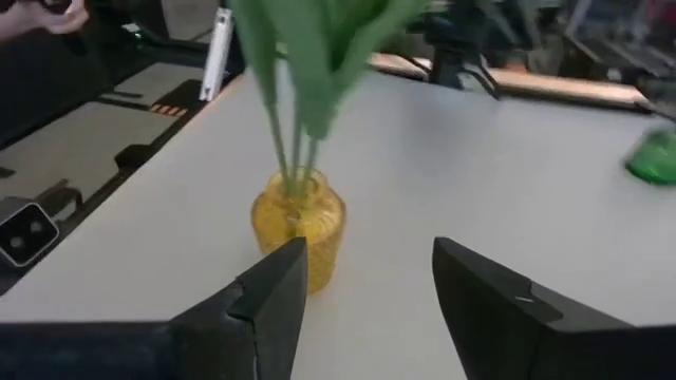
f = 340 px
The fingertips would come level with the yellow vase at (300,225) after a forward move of 0.121m.
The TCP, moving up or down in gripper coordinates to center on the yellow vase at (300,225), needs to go 0.051m down.
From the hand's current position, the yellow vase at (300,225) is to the left.
